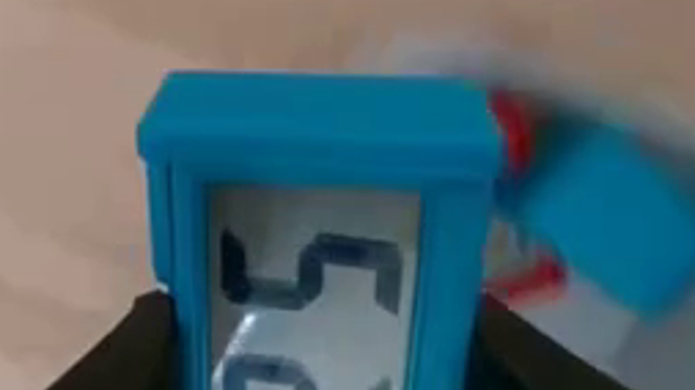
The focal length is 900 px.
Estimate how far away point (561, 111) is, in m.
0.266
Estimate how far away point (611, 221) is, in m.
0.256
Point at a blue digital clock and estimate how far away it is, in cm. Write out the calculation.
Location: (320, 174)
Endpoints: (180, 329), (468, 336)
Apparent span = sqrt((468 - 180)**2 + (336 - 329)**2) = 288 px
True span ~ 3.0 cm
Depth = focal length * true span / apparent span = 900 * 3.0 / 288 = 9.4 cm
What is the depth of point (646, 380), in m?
0.281
